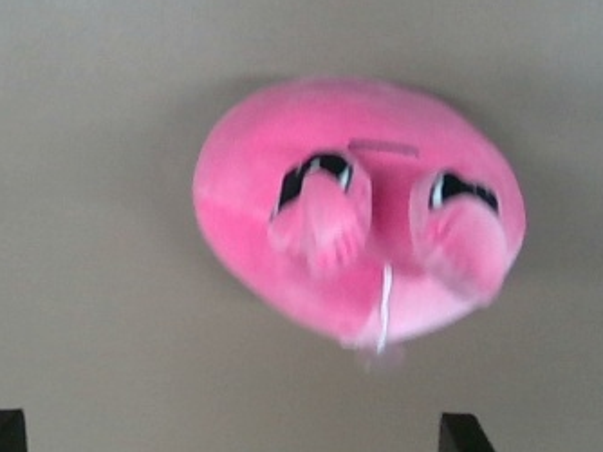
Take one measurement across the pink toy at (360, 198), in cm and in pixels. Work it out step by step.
Physical span ≈ 14.4 cm
Opposite edges: (299, 322), (414, 91)
Apparent span = sqrt((414 - 299)^2 + (322 - 91)^2) = 258 px
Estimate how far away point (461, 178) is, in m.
0.311
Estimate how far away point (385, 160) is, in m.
0.339
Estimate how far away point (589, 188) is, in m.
0.474
